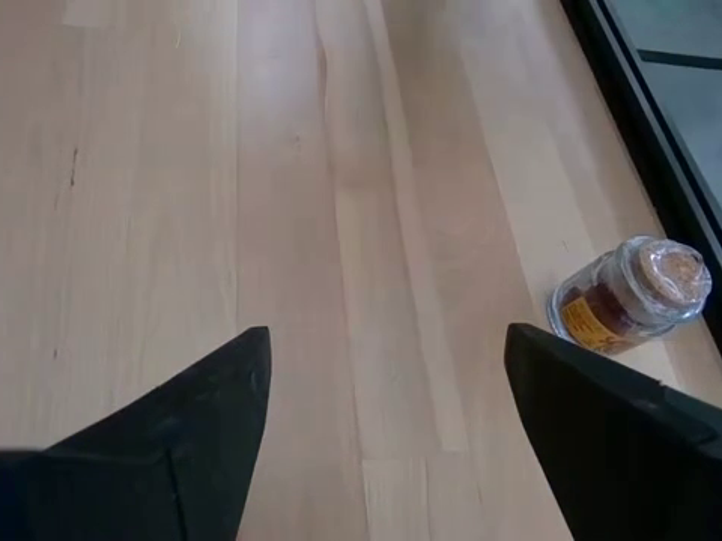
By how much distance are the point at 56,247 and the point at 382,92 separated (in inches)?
7.63

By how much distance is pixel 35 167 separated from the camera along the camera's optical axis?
218 mm

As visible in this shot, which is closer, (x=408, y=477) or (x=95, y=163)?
(x=408, y=477)

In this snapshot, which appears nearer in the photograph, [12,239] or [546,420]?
[546,420]

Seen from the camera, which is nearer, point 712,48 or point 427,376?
point 427,376

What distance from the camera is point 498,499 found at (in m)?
0.198

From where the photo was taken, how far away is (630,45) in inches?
13.45

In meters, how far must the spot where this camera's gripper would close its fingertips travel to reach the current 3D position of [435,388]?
0.112

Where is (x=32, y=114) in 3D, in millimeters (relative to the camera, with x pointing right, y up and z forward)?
(-161, 76, 230)

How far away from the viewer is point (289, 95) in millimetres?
273

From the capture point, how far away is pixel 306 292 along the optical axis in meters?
0.220

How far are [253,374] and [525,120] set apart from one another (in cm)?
27.5

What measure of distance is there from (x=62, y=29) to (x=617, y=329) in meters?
0.320

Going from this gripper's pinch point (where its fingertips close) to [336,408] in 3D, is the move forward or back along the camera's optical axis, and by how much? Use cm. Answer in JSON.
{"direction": "forward", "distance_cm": 9.0}

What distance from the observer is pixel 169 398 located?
2.80 inches

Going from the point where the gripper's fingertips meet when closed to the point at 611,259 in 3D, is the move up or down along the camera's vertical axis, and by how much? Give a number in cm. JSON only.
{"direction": "up", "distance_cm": 2.4}

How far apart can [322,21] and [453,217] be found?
6.19 inches

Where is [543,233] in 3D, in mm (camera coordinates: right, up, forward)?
(98, 20, 268)

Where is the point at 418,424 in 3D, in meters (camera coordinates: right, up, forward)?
(0.024, -0.064, 0.204)

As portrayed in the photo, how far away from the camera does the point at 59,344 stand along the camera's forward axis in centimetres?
18.6

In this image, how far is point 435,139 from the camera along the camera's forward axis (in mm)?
283

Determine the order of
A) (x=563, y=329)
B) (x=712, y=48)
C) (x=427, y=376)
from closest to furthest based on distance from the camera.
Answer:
(x=427, y=376), (x=563, y=329), (x=712, y=48)

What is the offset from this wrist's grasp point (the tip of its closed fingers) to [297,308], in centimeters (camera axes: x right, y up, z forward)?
(-3.4, 0.2, 10.6)

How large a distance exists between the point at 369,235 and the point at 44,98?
6.95 inches

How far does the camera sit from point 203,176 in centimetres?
23.6

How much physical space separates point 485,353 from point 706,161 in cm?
197.6

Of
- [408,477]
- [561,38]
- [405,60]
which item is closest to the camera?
[408,477]
